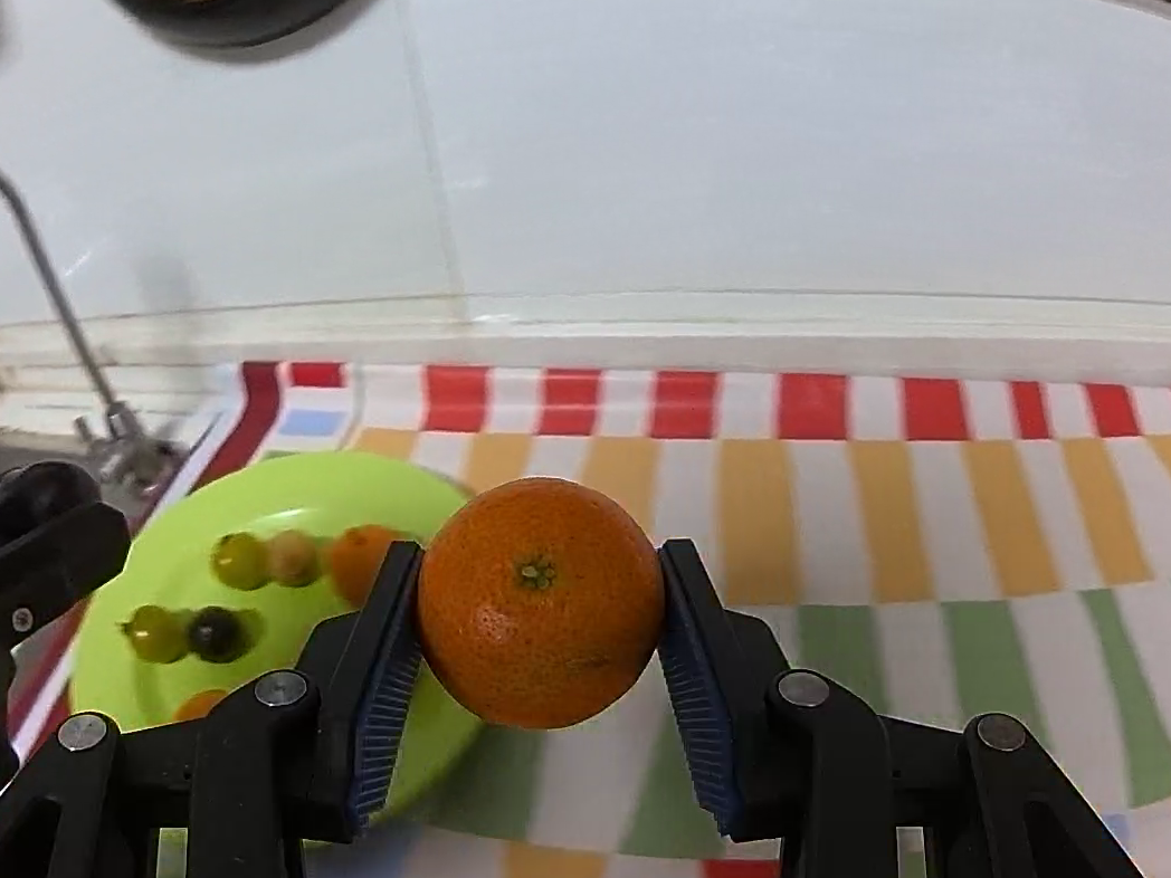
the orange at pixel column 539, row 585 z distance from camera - 10 centimeters
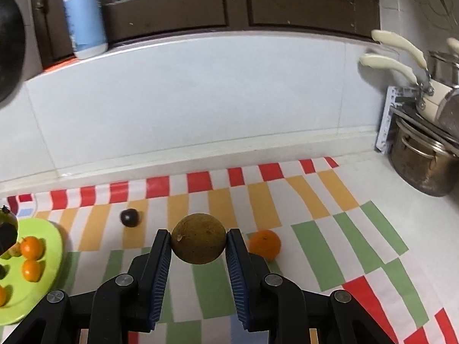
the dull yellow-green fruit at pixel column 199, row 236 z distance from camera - 11 centimeters
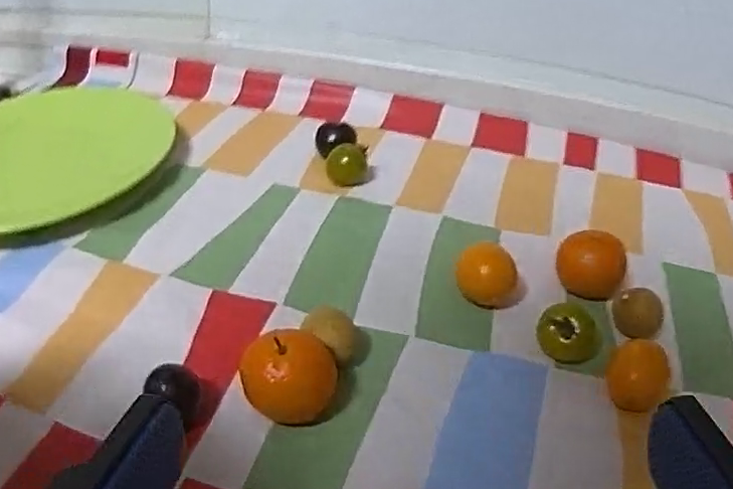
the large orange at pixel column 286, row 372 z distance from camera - 24 centimeters
